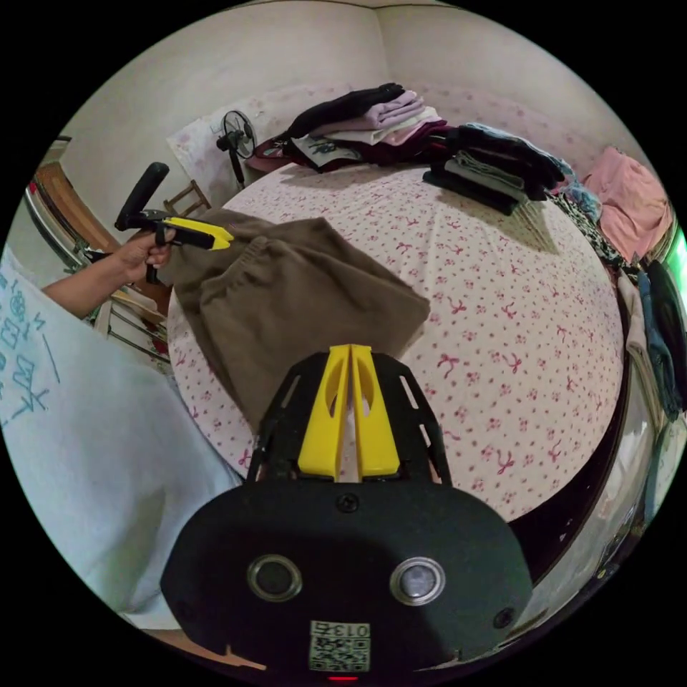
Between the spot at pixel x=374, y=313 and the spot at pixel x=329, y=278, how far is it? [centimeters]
8.4
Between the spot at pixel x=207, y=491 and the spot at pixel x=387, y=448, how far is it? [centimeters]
27.6
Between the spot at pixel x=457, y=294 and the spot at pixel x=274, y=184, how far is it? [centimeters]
69.8
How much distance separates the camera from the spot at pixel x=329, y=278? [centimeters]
26.9
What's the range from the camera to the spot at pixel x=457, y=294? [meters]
0.263
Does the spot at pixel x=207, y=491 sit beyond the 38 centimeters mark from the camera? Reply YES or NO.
NO
